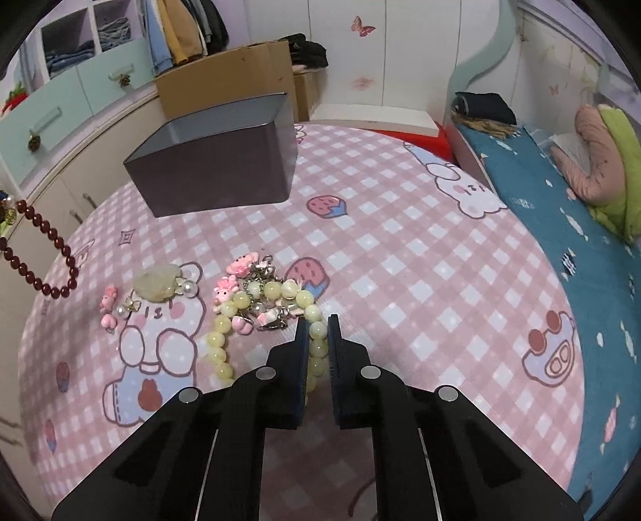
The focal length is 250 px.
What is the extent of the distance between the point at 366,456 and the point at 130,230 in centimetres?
27.5

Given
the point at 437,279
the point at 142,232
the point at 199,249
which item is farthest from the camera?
the point at 142,232

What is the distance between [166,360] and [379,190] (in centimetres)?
20.1

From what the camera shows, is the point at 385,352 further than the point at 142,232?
No

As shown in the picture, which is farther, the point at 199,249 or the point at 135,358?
the point at 199,249

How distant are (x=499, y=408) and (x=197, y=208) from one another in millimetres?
266

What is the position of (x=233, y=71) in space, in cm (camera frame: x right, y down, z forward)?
(-25.9, -61.3, 56.3)

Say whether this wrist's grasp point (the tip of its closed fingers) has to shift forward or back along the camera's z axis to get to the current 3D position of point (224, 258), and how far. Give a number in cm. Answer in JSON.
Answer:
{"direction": "forward", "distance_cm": 3.7}

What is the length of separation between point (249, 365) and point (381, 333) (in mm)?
72

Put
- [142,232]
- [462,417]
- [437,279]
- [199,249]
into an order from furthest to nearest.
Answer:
[142,232] > [199,249] > [437,279] > [462,417]

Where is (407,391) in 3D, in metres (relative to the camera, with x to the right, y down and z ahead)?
(0.029, 0.039, 0.068)

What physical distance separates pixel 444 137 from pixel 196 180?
1266 mm

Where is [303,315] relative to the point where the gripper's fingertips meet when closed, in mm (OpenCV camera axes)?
(-8, -10, 4)

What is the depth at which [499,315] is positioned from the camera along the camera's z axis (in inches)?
4.74

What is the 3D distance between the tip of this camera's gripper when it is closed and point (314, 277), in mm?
37

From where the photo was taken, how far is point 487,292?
0.429 ft

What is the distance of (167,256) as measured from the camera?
6.86 inches

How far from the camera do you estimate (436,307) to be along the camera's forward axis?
131 mm

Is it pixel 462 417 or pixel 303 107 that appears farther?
pixel 303 107

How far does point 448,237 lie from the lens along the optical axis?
0.160 metres

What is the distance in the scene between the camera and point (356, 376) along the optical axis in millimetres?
79

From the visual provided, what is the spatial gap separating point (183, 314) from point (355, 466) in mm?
134

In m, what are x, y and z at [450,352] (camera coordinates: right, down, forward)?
(0.072, 0.046, 0.114)

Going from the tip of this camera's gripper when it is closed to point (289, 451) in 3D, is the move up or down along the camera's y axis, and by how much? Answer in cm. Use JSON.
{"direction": "down", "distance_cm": 5.0}

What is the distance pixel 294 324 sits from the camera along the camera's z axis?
0.434 ft

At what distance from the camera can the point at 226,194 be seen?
18.9cm

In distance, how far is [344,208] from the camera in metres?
0.185
